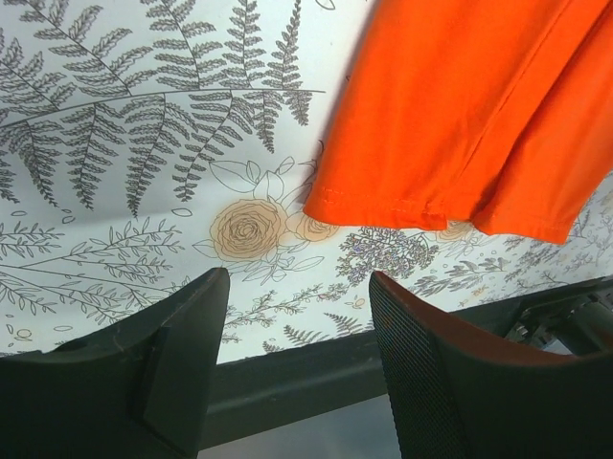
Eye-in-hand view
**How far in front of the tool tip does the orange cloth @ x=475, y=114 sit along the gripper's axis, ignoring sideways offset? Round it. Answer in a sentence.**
The along-axis distance from the fingertips to the orange cloth @ x=475, y=114 works out to 9 centimetres.

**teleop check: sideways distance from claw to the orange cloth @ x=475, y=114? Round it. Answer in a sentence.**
The side offset from the fingertips to the orange cloth @ x=475, y=114 works out to 9 centimetres right.

